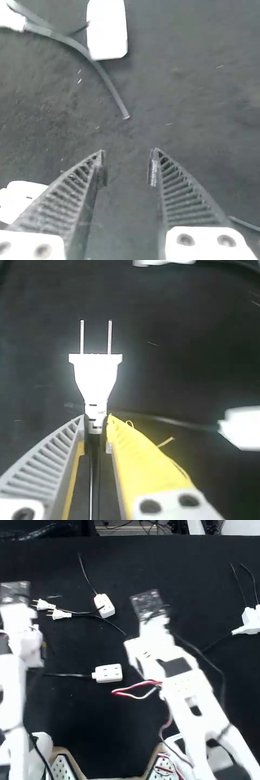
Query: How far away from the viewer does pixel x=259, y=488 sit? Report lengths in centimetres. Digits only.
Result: 22.5
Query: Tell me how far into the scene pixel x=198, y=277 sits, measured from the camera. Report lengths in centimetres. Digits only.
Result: 20.0
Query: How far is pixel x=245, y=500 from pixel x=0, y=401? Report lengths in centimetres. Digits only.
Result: 22.8
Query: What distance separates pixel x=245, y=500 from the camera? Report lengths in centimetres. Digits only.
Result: 22.5
